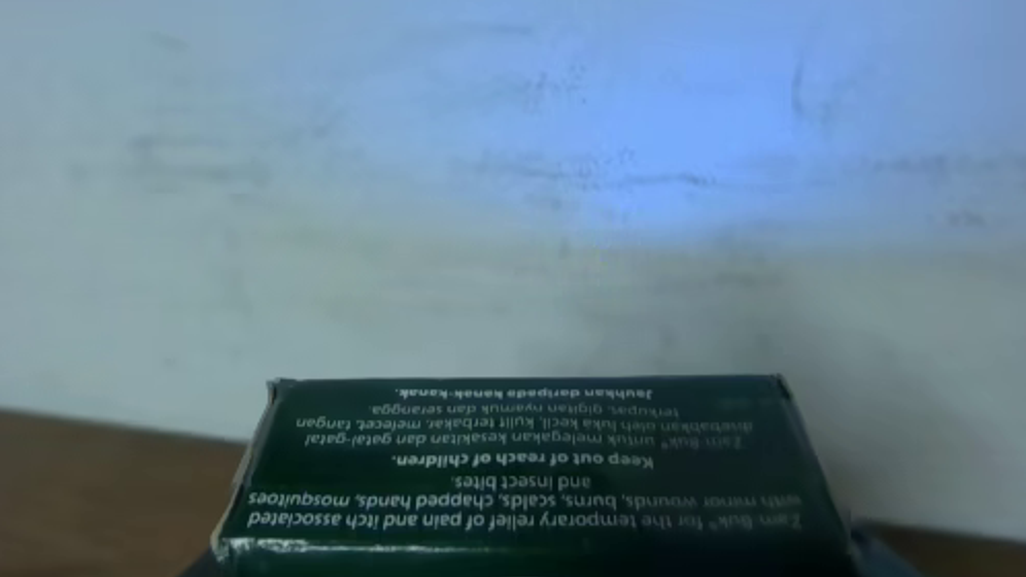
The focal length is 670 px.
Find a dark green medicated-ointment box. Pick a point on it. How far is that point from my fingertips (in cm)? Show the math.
Where the fingertips would meet: pixel (513, 541), depth ≈ 9.5 cm
Dark green medicated-ointment box: pixel (501, 522), depth ≈ 6.0 cm
Forward = object depth - fingertip depth = 6.0 - 9.5 = -3.5 cm
Right of the fingertips ≈ -0.1 cm
Down from the fingertips ≈ -1.4 cm
Distance = √(forward² + right² + down²) = √((-3.5)² + (-0.1)² + (-1.4)²) = 3.8 cm
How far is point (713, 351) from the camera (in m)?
0.19
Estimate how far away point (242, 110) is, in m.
0.18
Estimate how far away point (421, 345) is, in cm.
22.7
